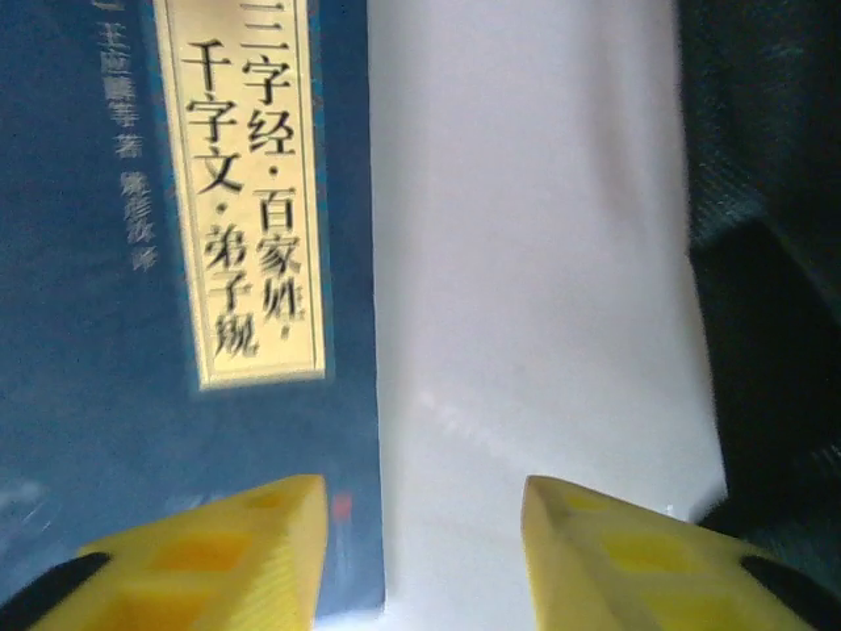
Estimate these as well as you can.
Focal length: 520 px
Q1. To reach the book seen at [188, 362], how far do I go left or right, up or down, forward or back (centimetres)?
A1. left by 5.7, then up by 0.6, then forward by 3.7

